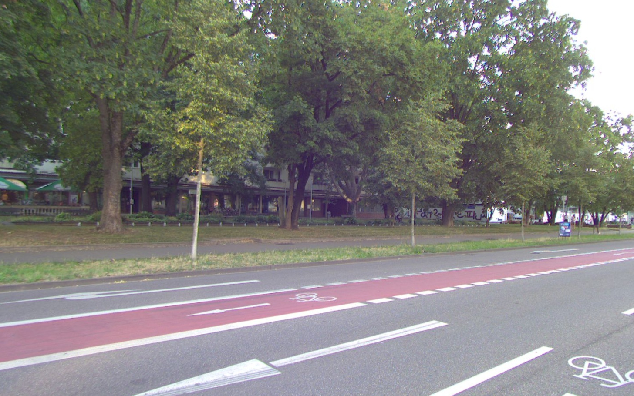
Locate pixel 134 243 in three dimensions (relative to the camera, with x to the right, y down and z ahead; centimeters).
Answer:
(-654, 157, 1540)

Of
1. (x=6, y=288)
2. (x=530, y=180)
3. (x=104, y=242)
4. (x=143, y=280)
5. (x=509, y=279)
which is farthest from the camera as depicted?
(x=530, y=180)

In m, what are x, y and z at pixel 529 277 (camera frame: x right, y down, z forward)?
(5.33, 1.92, 10.77)

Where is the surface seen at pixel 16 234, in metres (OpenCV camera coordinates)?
(-10.45, 1.23, 14.98)

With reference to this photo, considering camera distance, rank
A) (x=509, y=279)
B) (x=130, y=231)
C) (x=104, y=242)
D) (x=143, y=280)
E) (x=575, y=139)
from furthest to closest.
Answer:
(x=575, y=139) → (x=130, y=231) → (x=104, y=242) → (x=509, y=279) → (x=143, y=280)

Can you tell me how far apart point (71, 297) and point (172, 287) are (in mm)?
1802

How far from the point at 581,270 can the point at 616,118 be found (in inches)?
2226

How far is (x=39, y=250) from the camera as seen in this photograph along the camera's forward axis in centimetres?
1357

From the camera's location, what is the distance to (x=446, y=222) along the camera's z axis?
3332 centimetres

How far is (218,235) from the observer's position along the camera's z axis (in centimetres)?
1913

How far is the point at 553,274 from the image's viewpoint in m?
11.5

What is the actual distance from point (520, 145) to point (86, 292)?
24.3 metres

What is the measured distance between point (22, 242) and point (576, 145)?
41374 mm

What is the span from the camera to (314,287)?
8.81m

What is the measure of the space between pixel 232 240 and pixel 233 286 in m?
9.86

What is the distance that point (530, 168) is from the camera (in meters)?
25.7

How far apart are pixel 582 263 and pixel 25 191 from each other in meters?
48.3

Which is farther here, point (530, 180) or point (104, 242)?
point (530, 180)

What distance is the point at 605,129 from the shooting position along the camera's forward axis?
1917 inches

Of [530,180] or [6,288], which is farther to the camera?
[530,180]

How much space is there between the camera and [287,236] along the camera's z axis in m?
20.5

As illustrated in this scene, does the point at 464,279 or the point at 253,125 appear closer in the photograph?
the point at 464,279

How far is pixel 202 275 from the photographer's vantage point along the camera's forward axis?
35.3 feet
